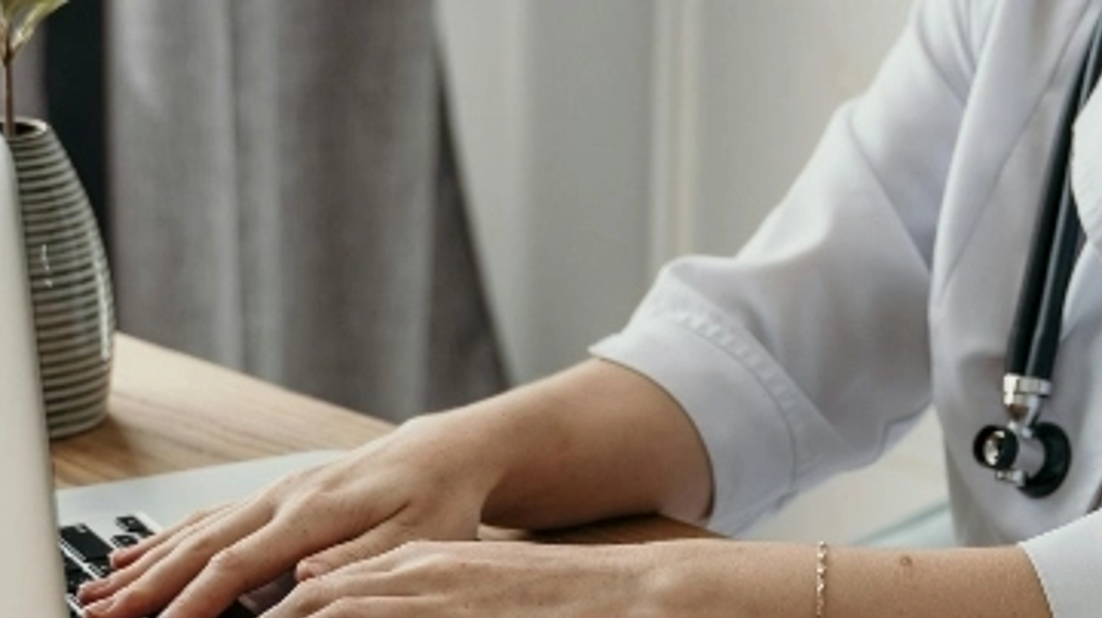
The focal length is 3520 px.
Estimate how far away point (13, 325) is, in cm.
112.2
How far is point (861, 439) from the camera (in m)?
1.728
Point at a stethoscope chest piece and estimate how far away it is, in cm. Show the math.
Location: (1027, 457)
Opposite edges: (974, 442), (1069, 466)
Size in the image = √((1069 − 974)² + (466 − 442)²) = 98 px
Real size ≈ 4.5 cm
Distance = focal length × real size ÷ size in the image = 3520 × 4.5 ÷ 98 = 161.6 cm
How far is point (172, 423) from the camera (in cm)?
168.7
